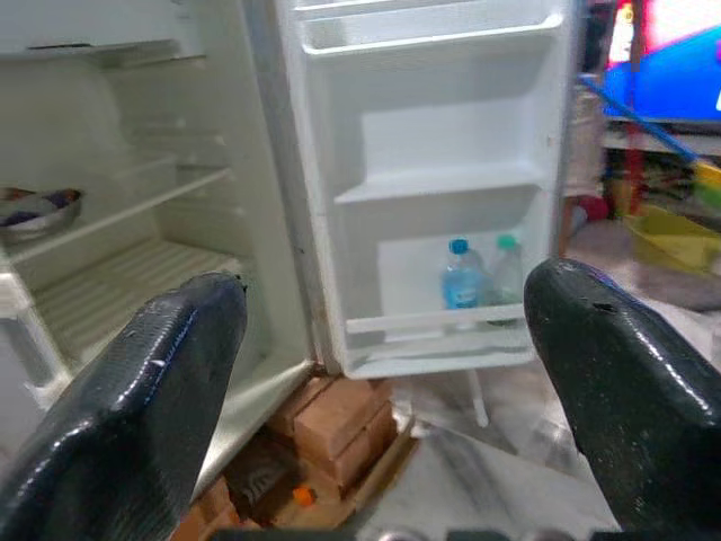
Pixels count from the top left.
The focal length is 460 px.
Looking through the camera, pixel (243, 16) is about 640 mm away.
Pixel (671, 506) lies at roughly 62 mm from the camera.
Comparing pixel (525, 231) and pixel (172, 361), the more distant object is pixel (525, 231).
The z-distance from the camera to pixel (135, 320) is 72 mm.
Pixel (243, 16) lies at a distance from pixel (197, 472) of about 697 mm.
